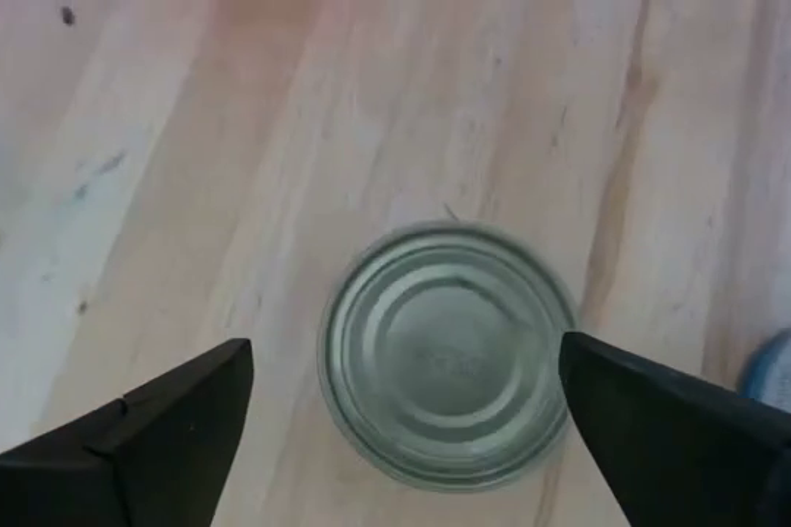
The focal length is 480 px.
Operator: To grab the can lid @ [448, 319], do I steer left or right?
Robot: right
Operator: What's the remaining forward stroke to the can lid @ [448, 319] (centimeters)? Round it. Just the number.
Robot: 7
